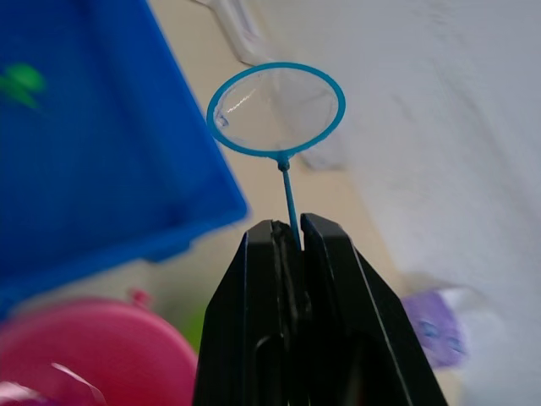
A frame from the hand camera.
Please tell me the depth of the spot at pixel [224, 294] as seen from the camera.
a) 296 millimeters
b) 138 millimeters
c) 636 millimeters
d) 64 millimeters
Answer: d
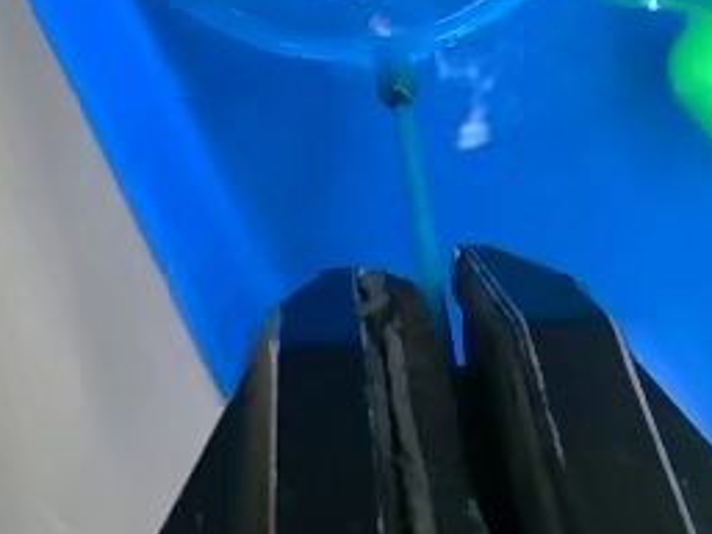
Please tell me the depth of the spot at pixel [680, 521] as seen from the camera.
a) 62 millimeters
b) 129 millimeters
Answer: a
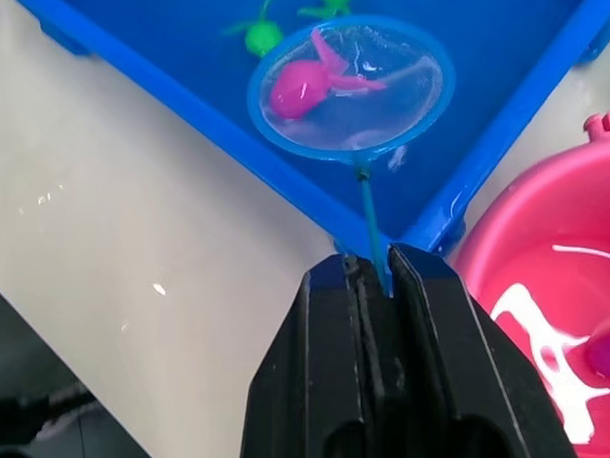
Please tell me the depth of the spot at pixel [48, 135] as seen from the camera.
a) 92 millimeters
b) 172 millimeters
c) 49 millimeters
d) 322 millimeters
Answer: d
